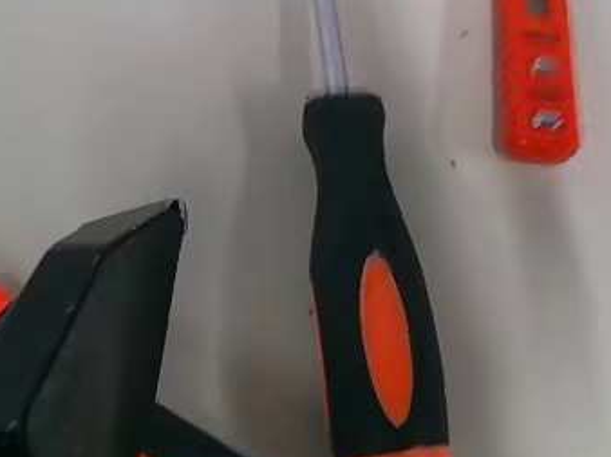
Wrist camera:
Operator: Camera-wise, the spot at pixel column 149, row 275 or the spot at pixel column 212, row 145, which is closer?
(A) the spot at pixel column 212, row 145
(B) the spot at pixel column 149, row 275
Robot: B
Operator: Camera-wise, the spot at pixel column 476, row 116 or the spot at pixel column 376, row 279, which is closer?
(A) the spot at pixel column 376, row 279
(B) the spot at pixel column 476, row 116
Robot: A
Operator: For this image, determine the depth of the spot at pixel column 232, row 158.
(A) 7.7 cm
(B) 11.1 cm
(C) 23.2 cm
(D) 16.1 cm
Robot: D
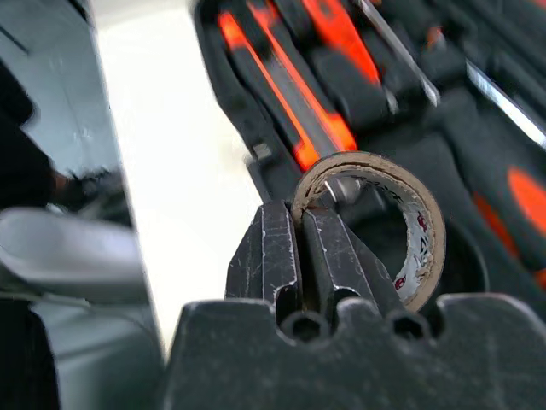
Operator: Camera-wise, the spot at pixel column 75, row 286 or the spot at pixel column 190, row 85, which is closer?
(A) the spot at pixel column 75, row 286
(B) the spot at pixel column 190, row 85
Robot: B
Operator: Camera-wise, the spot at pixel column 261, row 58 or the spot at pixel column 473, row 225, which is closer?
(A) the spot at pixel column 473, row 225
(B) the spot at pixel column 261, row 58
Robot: A
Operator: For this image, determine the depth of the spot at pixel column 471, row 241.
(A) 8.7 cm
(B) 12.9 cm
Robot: B
